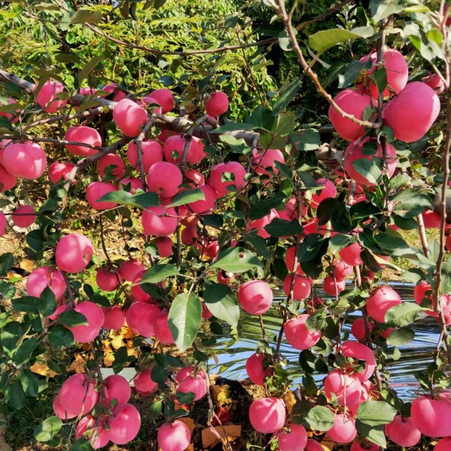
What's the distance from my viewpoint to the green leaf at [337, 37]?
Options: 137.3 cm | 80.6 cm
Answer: 80.6 cm
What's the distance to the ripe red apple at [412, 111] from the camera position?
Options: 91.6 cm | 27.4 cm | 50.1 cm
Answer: 91.6 cm
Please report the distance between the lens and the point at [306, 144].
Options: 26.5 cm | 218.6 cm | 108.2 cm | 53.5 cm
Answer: 108.2 cm
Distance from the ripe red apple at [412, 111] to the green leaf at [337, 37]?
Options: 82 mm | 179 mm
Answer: 179 mm
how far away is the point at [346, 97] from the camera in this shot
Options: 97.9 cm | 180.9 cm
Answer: 97.9 cm
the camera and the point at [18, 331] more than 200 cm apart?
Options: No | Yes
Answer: No
